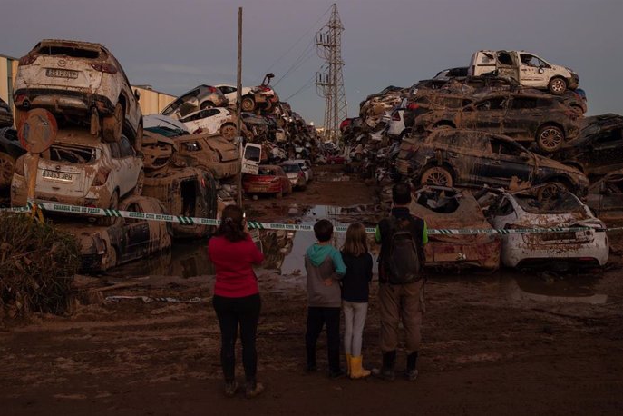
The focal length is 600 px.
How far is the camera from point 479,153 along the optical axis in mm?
17254

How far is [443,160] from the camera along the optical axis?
17.3m

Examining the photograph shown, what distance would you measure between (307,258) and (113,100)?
783 cm

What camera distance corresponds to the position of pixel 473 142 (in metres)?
17.4

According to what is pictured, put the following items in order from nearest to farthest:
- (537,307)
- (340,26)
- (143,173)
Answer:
(537,307) → (143,173) → (340,26)

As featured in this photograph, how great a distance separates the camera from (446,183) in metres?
17.4

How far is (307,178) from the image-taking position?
30640mm

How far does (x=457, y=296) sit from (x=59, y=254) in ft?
18.1

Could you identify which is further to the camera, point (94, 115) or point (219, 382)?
point (94, 115)

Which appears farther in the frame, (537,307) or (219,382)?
(537,307)

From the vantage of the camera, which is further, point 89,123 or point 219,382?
point 89,123

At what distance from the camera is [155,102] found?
39398mm

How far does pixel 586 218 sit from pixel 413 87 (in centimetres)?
1685

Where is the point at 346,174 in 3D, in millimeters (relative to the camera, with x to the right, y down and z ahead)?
(2266, -2122, 38720)

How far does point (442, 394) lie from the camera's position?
16.3ft

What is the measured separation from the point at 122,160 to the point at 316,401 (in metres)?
8.60

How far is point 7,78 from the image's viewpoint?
24.6 metres

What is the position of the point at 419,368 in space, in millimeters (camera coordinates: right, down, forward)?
(1003, 1487, 5614)

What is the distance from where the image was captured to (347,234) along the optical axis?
535 cm

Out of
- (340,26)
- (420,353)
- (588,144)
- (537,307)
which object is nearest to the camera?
(420,353)

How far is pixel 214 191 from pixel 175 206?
1196 millimetres

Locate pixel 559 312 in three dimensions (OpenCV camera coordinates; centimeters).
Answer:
(327, 137, 796)

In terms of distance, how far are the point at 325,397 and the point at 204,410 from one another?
0.97 meters
